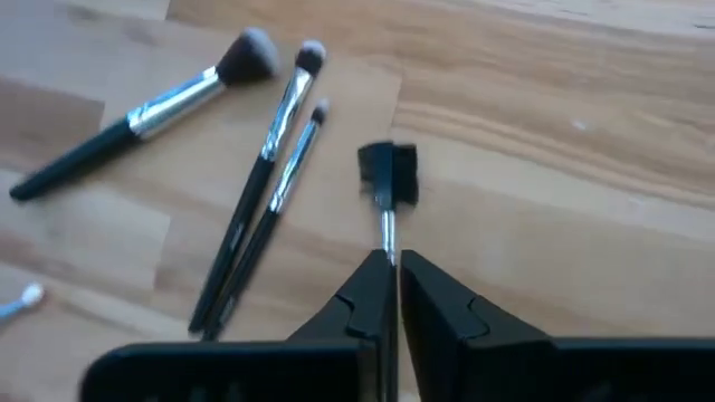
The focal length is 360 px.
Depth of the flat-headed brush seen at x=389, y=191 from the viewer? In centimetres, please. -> About 14.7cm
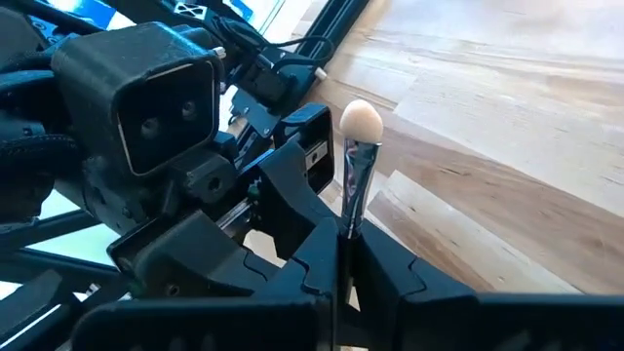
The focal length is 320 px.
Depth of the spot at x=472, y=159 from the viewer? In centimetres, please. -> About 23.5cm
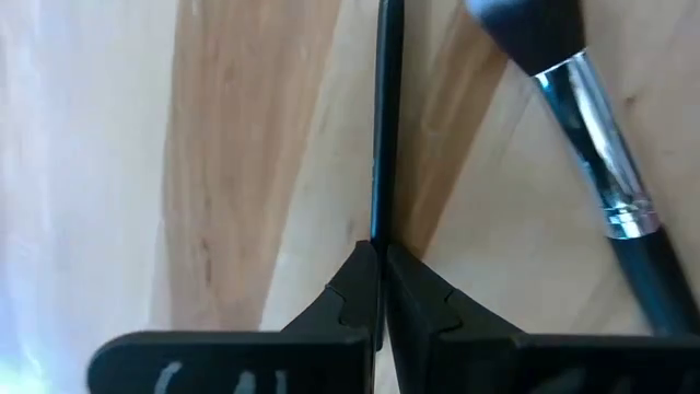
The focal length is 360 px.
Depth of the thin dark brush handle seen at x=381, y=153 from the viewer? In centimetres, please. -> About 7.3cm
